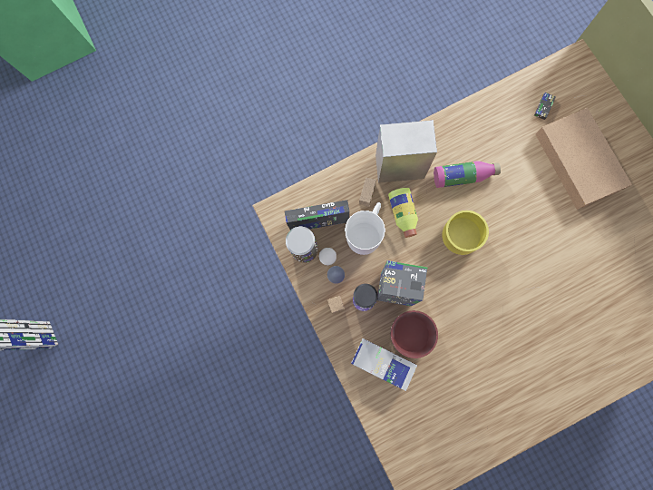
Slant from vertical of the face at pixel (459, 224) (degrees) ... 89°
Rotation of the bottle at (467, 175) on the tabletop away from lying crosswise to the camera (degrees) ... 7°
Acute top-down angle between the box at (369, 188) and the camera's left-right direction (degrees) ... 74°
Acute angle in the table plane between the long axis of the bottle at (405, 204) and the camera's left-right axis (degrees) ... 77°
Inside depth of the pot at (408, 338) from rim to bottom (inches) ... 2.1 in
